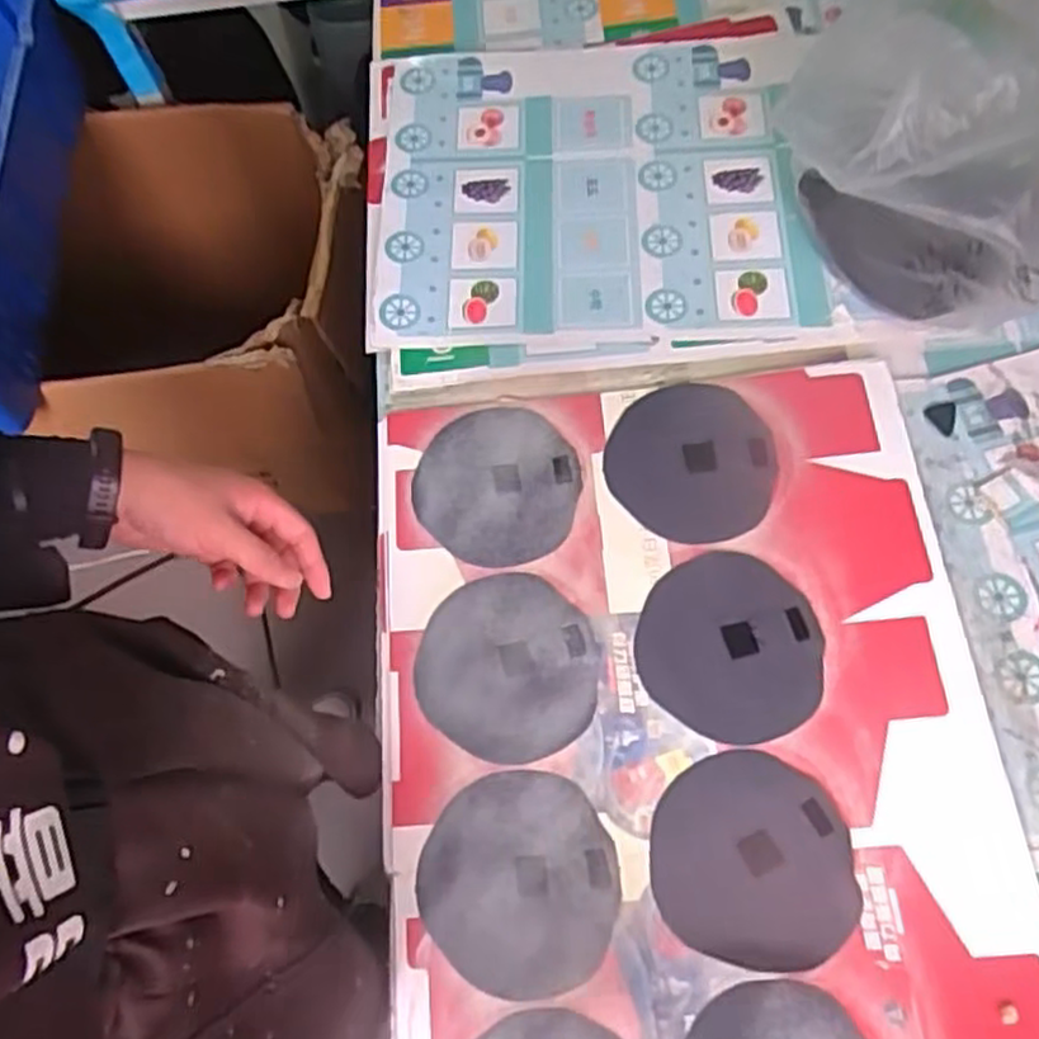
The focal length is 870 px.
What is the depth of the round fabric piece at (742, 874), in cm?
63.0
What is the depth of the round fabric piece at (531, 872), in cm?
64.3
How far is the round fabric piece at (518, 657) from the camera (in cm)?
70.8
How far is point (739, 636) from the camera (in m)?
0.695
